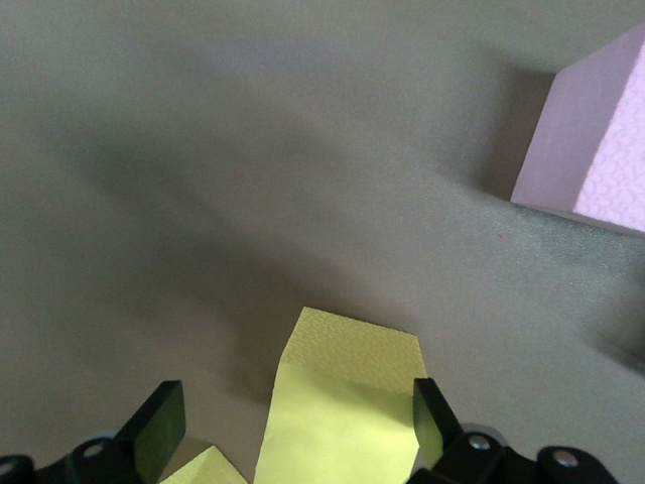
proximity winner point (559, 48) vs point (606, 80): point (606, 80)
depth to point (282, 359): 14.9 cm
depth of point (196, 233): 20.7 cm
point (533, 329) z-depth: 19.3 cm
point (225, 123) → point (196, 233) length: 5.9 cm
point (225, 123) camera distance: 19.6 cm
